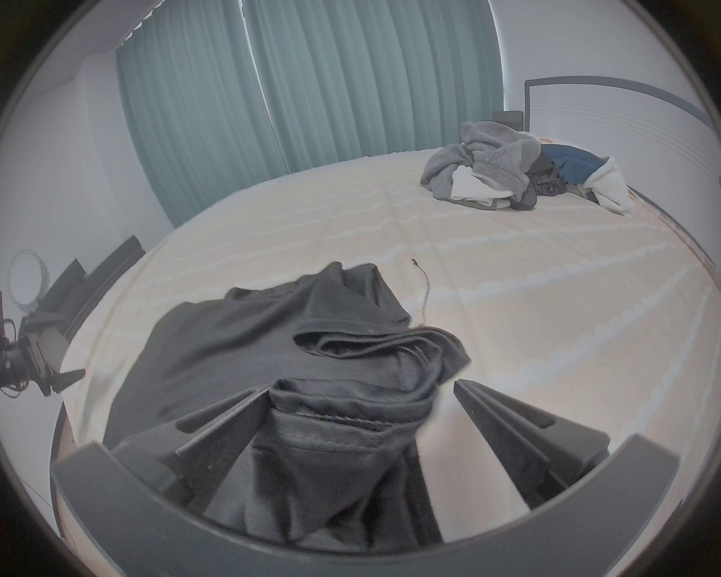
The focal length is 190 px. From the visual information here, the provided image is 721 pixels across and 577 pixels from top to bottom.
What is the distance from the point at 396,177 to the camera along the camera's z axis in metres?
0.47

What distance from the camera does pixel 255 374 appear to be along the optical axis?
4.46 inches

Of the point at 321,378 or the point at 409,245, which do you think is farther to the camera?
the point at 409,245

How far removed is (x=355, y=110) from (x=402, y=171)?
103.8 cm

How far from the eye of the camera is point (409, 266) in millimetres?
190

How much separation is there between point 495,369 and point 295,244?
278 mm

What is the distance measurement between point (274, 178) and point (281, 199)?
3.821 ft

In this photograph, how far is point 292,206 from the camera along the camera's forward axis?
43.9 cm

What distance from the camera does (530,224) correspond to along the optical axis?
0.22 meters

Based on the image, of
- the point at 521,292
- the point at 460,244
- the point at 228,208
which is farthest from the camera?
the point at 228,208

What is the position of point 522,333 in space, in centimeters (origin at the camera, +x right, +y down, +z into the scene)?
(11.8, 3.3, 11.5)

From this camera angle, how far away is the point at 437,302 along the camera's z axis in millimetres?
151

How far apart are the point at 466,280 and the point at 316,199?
0.40m

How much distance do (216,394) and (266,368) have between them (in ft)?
0.14

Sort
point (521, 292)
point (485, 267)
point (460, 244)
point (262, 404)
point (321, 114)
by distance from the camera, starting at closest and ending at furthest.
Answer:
point (262, 404) < point (521, 292) < point (485, 267) < point (460, 244) < point (321, 114)

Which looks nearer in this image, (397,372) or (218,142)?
(397,372)

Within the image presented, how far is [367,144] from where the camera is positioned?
122.4cm

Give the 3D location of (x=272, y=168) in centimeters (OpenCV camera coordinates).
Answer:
(-70.0, -96.0, 133.3)

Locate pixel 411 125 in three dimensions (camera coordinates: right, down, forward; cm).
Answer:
(35.9, -114.5, 110.6)

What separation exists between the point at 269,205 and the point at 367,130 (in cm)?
113.2

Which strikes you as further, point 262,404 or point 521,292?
point 521,292

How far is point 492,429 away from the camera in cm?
5.1

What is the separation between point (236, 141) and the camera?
1.16 m
